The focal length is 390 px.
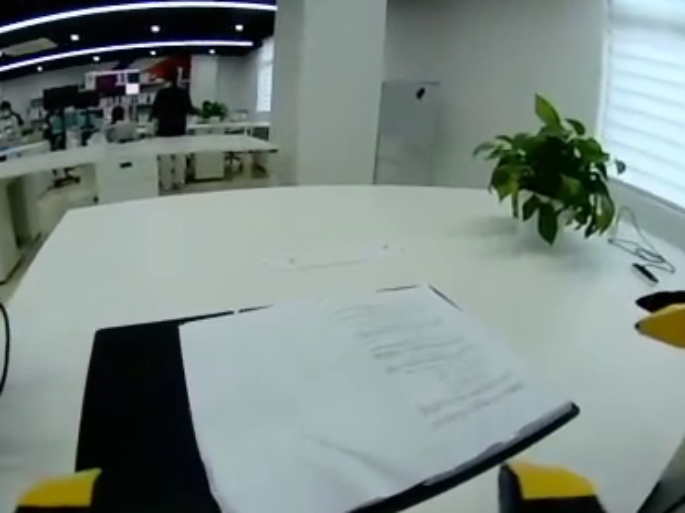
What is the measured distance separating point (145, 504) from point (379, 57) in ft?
10.778

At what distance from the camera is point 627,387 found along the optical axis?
386 mm

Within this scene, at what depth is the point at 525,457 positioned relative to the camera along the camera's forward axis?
289 millimetres

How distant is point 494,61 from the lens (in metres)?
2.698

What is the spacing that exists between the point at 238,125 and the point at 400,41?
255.5 cm

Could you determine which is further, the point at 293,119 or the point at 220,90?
the point at 220,90

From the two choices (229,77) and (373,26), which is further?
(229,77)

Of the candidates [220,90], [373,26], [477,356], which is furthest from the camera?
[220,90]

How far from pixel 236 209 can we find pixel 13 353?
65.6 cm

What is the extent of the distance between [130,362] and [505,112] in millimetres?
3068

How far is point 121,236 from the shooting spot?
71.3 cm

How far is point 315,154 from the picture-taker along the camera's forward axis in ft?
9.624

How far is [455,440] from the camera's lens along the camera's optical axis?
0.294m

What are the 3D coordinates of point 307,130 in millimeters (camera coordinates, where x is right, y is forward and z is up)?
(-250, 2837, 971)

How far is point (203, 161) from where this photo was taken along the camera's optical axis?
4.612m

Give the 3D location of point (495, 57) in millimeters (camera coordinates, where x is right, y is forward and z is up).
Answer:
(1278, 2682, 1653)

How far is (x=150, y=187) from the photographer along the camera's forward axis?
6.938ft

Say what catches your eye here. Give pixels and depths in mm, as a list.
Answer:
- potted plant (559, 172): 830 mm
